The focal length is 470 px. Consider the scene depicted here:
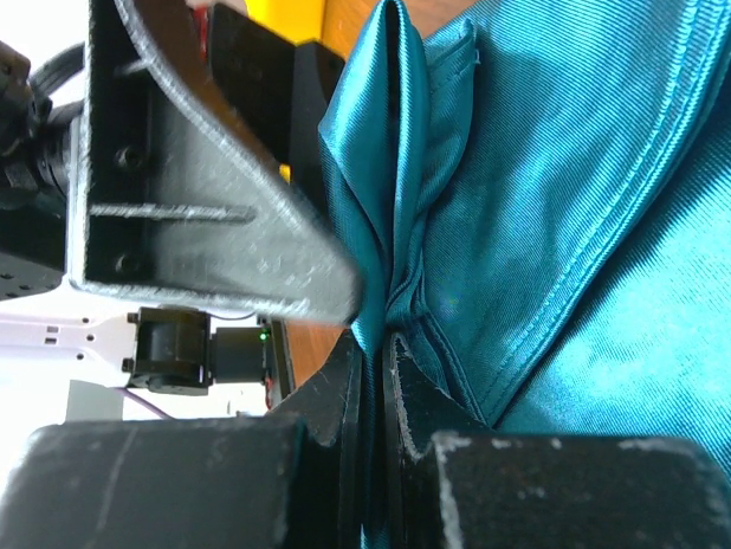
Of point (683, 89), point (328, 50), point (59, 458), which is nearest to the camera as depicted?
point (59, 458)

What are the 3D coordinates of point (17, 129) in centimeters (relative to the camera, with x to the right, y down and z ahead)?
(-13.1, -5.4, 17.8)

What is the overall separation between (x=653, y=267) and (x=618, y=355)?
0.020 metres

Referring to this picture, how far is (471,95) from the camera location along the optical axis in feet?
0.448

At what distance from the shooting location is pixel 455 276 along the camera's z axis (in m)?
0.137

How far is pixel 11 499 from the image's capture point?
0.103 ft

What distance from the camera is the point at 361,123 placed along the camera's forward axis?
0.405 feet

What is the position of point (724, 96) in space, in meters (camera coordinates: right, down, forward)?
(0.064, -0.032, 0.080)

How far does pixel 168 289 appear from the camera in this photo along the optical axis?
133mm

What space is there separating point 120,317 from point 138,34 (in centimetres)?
38.0

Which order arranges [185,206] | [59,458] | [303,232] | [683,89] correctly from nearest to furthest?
[59,458], [683,89], [303,232], [185,206]

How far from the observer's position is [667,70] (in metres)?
0.087

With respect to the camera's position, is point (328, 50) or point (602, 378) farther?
point (328, 50)

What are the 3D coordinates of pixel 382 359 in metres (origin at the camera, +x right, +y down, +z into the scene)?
(0.005, 0.022, 0.121)

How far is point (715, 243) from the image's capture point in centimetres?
8.2

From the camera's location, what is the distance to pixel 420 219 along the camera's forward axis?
0.145 m

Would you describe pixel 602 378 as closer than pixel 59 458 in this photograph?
No

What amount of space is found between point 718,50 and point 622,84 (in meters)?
0.022

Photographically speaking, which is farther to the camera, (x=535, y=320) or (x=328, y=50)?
(x=328, y=50)

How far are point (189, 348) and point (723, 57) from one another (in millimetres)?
463

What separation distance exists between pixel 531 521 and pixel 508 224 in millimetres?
105

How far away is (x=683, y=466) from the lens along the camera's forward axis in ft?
0.103

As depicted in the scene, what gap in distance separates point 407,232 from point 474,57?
0.179 feet
